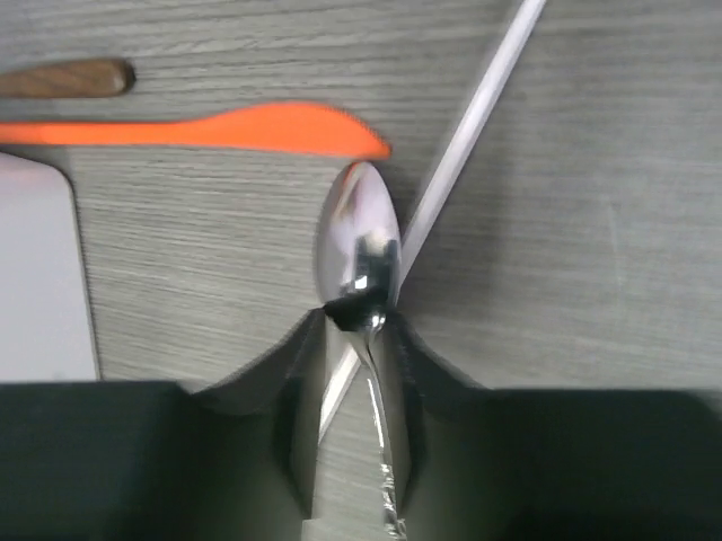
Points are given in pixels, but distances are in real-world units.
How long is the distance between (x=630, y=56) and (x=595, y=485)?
0.11 meters

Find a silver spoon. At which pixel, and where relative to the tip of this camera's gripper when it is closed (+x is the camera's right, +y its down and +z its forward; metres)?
(357,236), offset (0.001, -0.027, -0.027)

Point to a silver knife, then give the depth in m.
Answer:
(470, 118), 0.116 m

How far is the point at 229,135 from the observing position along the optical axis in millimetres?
145

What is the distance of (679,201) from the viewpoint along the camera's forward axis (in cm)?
11.0

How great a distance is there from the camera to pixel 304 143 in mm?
137

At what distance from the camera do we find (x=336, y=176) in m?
0.13

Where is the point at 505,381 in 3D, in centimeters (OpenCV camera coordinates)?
(4.7, 3.7, 14.5)

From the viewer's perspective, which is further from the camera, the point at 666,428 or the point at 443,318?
the point at 443,318

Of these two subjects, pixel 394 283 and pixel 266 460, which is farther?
pixel 394 283

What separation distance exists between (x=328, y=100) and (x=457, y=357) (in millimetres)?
91

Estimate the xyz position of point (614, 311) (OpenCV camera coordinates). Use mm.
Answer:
(72, 12, 125)

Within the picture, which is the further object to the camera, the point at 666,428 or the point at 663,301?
the point at 663,301

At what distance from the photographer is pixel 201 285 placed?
0.17 meters

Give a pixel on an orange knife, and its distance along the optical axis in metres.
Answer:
[203,127], 0.147 metres

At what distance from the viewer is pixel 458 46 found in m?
0.11

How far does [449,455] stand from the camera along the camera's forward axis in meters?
0.05

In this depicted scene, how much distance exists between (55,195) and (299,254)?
0.335ft

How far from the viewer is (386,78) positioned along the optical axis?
0.402 feet
